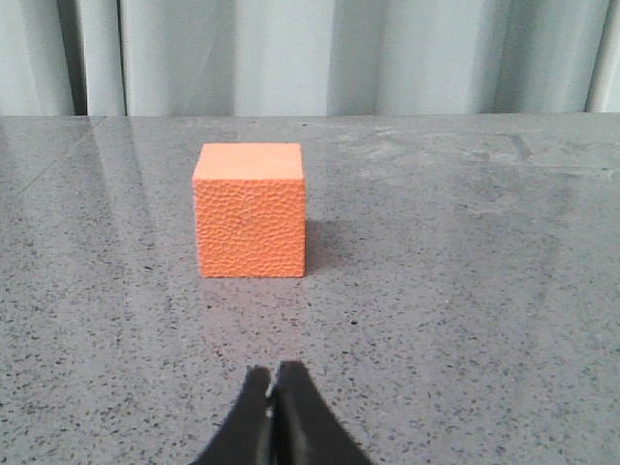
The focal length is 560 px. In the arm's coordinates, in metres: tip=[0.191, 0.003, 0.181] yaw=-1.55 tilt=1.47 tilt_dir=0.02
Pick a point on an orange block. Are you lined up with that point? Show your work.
Orange block: at (249, 209)
Going straight down, the gripper lands: below the picture
Gap right in the picture ≈ -0.017 m
Gap up in the picture ≈ 0.185 m
Picture right, in the arm's axes = (cos(yaw), sin(yaw)) = (cos(-1.55), sin(-1.55)) = (0.021, -1.000)
Picture up, in the arm's axes = (-sin(yaw), cos(yaw)) = (1.000, 0.021)
Move = gap right × picture right + gap up × picture up = -0.017 × (0.021, -1.000) + 0.185 × (1.000, 0.021) = (0.185, 0.021) m
Goal = tip + move = (0.191, 0.003) + (0.185, 0.021) = (0.376, 0.024) m
Distance to move = √(0.185² + 0.021²) = 0.186 m
Lined up (within 0.02 m)? 0.186 ≥ 0.02, so no
